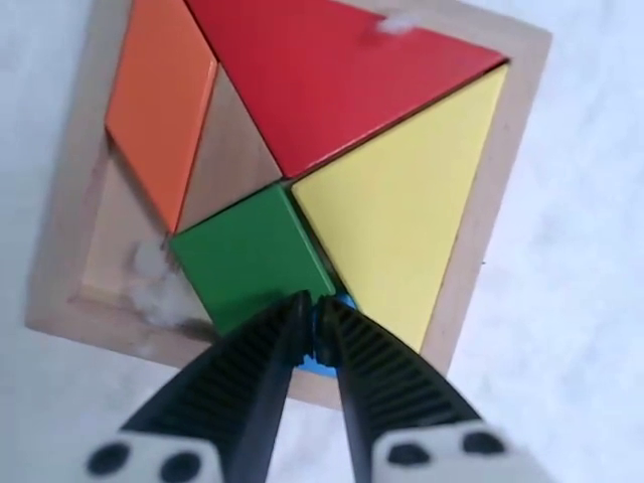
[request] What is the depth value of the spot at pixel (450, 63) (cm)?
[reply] 11.9
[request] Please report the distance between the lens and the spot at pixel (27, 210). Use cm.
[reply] 12.7
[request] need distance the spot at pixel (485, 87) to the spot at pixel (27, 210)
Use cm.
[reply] 13.0
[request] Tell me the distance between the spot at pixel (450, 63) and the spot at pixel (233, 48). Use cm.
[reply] 5.6
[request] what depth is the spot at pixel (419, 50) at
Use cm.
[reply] 11.8
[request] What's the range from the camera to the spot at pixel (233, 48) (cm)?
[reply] 11.6
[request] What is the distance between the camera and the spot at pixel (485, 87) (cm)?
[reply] 12.1
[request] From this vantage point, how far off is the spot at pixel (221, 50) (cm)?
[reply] 11.6
